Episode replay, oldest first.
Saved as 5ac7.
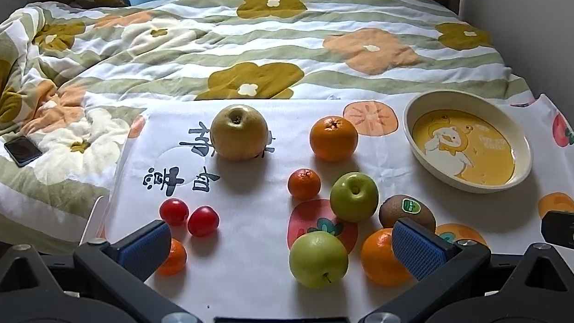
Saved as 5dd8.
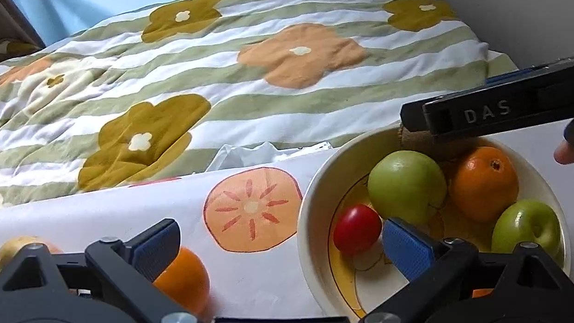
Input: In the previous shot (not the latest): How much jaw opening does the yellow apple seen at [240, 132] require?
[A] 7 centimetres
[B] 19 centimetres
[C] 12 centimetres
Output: [A]
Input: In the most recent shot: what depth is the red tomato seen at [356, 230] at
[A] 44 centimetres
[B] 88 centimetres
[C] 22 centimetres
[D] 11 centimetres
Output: [C]
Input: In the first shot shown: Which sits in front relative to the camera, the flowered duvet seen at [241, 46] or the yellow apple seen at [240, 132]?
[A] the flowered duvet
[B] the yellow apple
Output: [B]
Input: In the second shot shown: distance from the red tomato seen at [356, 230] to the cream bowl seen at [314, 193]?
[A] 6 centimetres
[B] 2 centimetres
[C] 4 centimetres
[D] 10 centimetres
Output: [C]
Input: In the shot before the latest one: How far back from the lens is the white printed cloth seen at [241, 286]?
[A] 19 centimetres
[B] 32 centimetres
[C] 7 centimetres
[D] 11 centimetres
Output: [B]
